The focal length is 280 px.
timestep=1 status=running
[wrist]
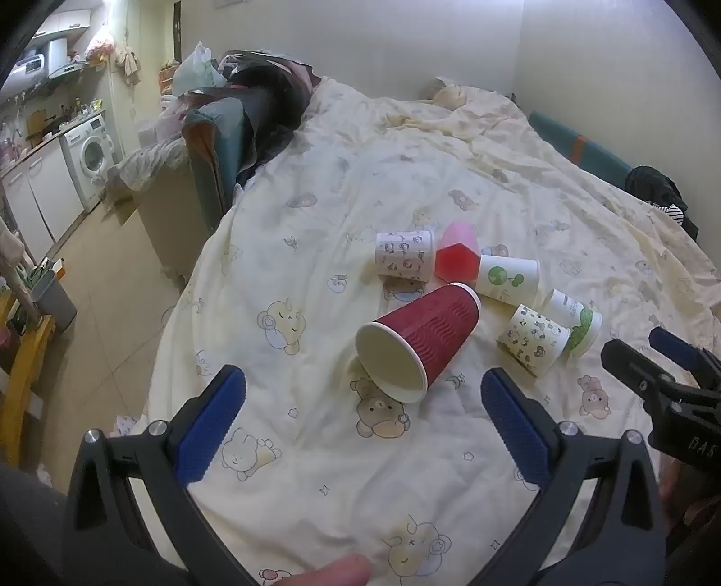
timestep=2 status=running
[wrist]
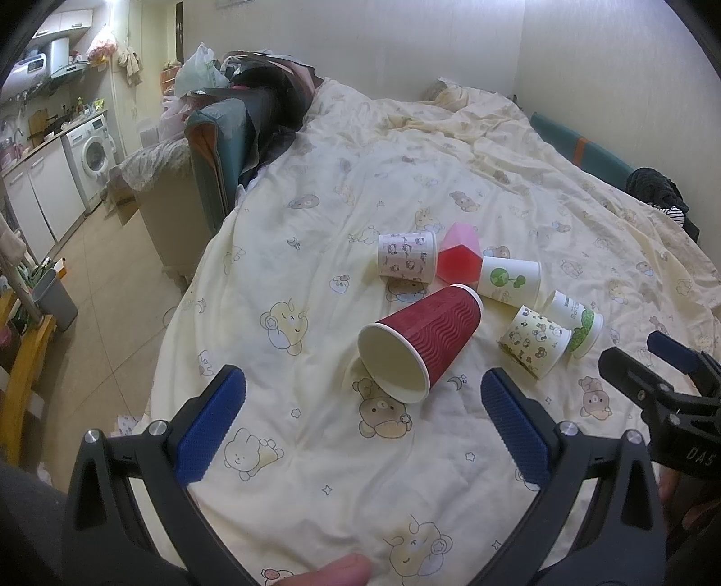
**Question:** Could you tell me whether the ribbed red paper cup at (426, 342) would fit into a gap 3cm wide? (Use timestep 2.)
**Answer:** Nope

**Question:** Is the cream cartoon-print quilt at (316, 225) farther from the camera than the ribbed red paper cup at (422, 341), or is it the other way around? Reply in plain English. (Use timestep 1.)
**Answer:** Comparing how far the cream cartoon-print quilt at (316, 225) and the ribbed red paper cup at (422, 341) are from the camera, the farther is the cream cartoon-print quilt.

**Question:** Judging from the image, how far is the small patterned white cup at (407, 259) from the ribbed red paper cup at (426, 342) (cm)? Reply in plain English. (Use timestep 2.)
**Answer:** Measured point to point, the small patterned white cup at (407, 259) and the ribbed red paper cup at (426, 342) are 13.7cm apart.

